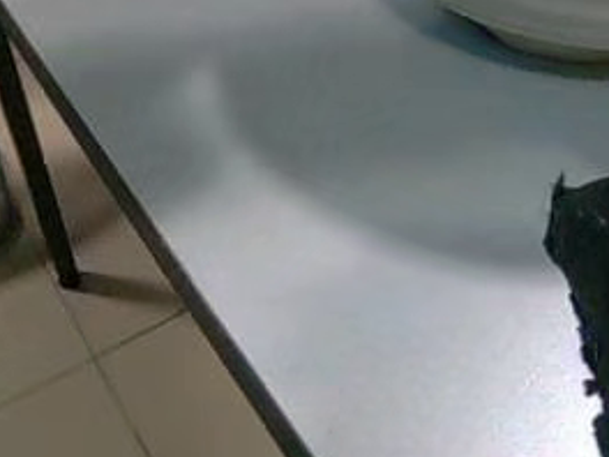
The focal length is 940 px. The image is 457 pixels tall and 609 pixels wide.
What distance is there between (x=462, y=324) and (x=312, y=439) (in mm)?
43

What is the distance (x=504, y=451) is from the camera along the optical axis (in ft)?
0.631

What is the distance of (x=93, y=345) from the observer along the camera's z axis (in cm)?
98.5

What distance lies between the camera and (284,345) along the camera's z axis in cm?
20.7

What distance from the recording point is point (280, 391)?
199 mm

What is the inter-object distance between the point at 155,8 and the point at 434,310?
0.132 meters

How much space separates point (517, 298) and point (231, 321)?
6.3cm

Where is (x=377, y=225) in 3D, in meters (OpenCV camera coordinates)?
(0.016, -0.001, 0.228)

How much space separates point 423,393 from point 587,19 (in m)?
0.094

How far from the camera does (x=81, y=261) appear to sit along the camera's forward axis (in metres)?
1.048

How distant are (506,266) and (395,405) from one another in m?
0.044

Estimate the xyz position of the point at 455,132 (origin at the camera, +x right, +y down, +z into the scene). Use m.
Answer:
(0.038, -0.025, 0.245)

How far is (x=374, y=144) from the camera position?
0.244 metres

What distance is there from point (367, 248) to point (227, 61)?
7.6 centimetres

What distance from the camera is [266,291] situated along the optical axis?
0.215 meters

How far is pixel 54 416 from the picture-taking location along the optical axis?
0.939m

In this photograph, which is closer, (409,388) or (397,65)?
(409,388)

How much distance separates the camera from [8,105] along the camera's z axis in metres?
0.849

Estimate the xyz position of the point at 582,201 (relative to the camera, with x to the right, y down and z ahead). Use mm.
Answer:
(28, -3, 100)
